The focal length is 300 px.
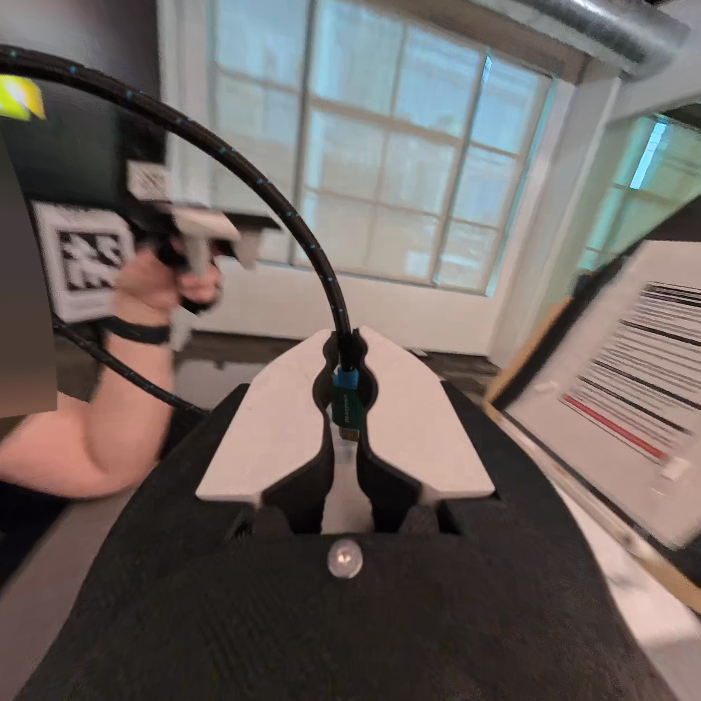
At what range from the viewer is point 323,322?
10.123 feet

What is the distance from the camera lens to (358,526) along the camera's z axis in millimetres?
410

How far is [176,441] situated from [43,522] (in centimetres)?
24.4

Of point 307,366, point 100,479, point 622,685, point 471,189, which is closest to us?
point 622,685

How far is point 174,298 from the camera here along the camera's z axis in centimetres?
33.9

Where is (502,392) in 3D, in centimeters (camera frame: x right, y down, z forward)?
(25.1, 7.0, 49.2)

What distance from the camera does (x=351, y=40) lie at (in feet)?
7.831

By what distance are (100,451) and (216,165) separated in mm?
2804

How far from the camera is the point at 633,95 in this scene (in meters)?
2.448

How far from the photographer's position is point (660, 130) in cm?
317.4

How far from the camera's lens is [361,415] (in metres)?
0.142

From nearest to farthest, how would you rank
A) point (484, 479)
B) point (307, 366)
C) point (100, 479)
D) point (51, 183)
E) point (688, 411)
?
point (484, 479)
point (307, 366)
point (688, 411)
point (100, 479)
point (51, 183)

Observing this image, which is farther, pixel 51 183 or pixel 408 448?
pixel 51 183

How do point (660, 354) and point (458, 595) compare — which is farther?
point (660, 354)

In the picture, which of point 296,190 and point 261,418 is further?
point 296,190

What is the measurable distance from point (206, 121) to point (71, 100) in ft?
5.093

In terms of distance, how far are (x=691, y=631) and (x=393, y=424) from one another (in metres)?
0.559

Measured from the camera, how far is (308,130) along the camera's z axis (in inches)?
100.42

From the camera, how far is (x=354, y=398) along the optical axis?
0.455ft

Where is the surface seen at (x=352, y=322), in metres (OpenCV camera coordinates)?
(0.018, -0.292, 3.156)

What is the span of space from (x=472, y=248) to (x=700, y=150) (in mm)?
2818

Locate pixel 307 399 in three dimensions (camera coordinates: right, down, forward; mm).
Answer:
(-13, 15, 89)

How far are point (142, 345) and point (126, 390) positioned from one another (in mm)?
68
